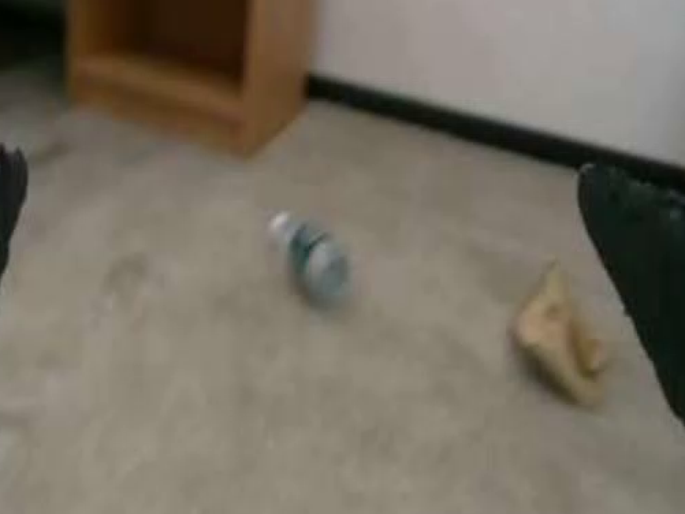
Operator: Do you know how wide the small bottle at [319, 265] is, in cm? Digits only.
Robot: 6.3
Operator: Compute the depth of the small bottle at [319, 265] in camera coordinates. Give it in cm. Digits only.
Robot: 83.4
